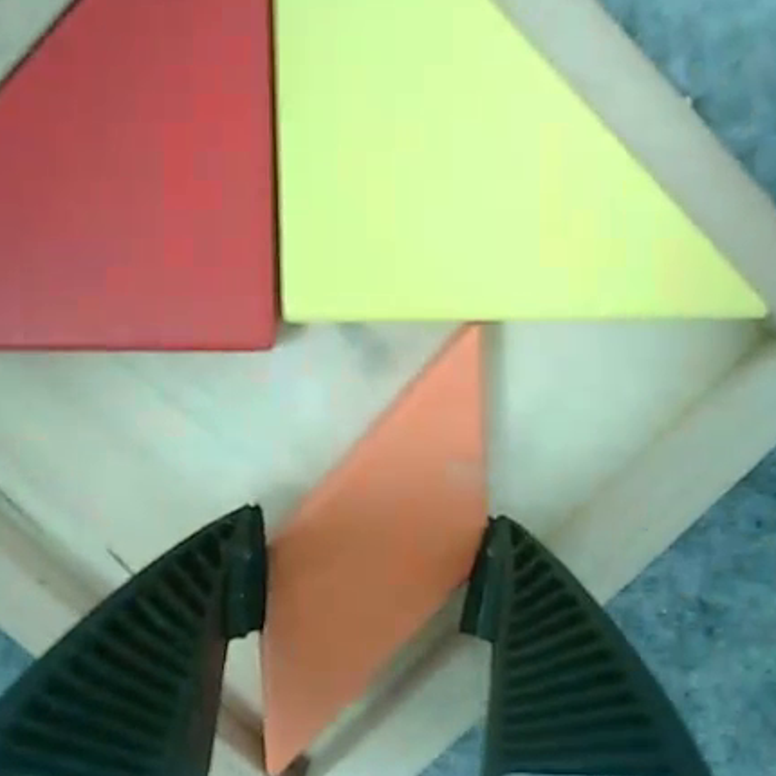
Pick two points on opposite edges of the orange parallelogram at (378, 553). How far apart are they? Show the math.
Real span ≈ 2.8 cm
Edge pixels: (310, 493), (440, 607)
Span in the image = √((440 - 310)² + (607 - 493)²) = 173 px
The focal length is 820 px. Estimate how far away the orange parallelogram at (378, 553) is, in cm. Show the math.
Distance = focal length · real span / span in the image = 820 · 2.8 / 173 = 13.3 cm
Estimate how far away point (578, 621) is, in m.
0.101
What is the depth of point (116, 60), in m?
0.120
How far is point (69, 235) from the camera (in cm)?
12.4
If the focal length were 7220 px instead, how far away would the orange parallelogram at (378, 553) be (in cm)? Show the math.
Distance = focal length · real span / span in the image = 7220 · 2.8 / 173 = 116.9 cm
